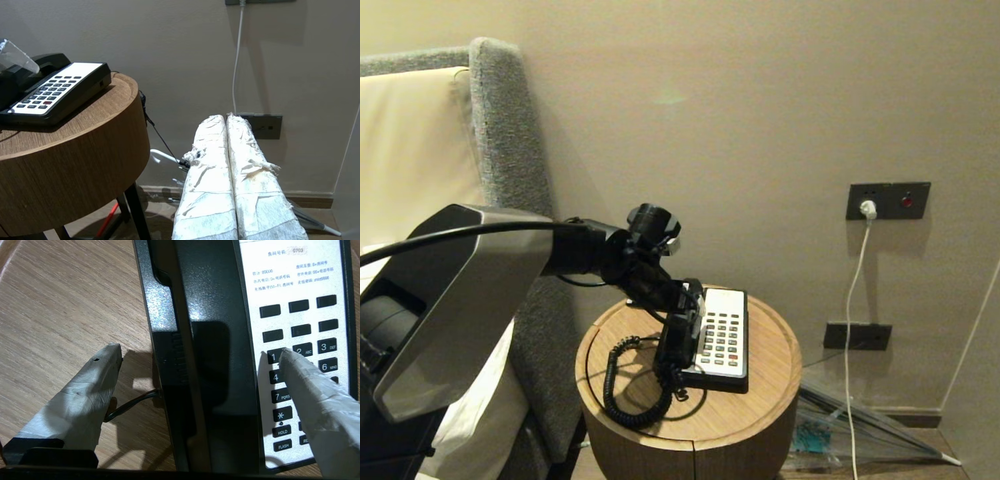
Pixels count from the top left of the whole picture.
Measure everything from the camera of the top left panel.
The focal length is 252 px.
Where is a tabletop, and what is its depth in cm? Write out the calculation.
Pixel: (70, 126)
Opposite edges: (35, 130), (78, 218)
Span in the image = sqrt((78 - 35)**2 + (218 - 130)**2) = 98 px
True span ~ 16.8 cm
Distance = focal length * true span / span in the image = 252 * 16.8 / 98 = 43.2 cm
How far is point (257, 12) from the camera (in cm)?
62.4
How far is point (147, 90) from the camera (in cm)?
79.4
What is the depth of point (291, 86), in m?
0.727
